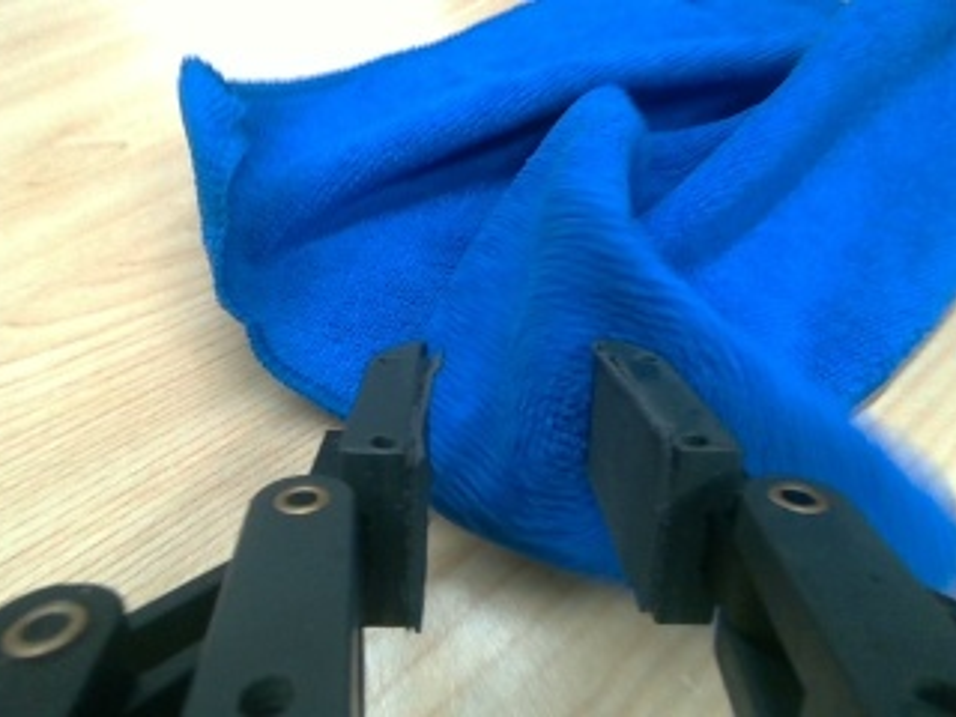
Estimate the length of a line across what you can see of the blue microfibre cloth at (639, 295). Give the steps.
Real span ≈ 18.7 cm
Edges: (219, 295), (954, 295)
Span in pixels = 954 - 219 = 735 px
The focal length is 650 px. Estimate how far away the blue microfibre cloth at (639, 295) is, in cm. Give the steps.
Distance = focal length * real span / span in pixels = 650 * 18.7 / 735 = 16.5 cm
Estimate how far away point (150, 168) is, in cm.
20.3
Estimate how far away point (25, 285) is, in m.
0.175
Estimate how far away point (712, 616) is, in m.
0.078
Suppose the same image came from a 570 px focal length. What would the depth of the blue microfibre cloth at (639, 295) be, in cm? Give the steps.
Distance = focal length * real span / span in pixels = 570 * 18.7 / 735 = 14.5 cm
